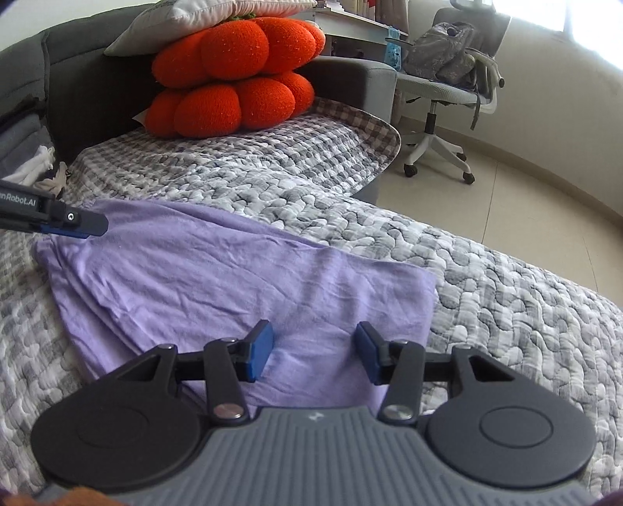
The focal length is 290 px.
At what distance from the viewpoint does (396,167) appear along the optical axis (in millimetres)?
1341

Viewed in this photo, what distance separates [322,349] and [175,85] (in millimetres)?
553

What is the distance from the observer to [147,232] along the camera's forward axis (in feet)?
0.719

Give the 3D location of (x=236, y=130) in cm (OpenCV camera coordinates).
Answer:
(-14.1, -24.0, 49.3)

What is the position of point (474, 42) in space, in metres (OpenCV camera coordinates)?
(0.783, -1.046, 0.937)

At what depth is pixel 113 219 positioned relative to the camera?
9.23 inches

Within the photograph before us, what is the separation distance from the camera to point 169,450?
4.1 centimetres

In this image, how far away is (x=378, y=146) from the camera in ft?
1.891

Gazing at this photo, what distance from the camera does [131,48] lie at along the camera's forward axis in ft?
1.438

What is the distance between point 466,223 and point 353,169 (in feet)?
2.361

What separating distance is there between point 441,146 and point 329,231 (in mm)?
1372

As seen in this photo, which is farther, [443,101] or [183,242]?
[443,101]

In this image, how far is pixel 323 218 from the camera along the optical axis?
0.263 m

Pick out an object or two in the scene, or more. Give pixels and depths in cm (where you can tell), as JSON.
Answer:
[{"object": "tiled floor", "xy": [525, 202], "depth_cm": 120.3}, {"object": "white pillow", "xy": [203, 19]}, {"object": "office chair", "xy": [447, 90], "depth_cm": 96.5}]

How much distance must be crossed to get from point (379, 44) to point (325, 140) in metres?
1.432

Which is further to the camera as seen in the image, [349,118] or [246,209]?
[349,118]

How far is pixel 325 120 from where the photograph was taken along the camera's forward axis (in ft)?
1.912
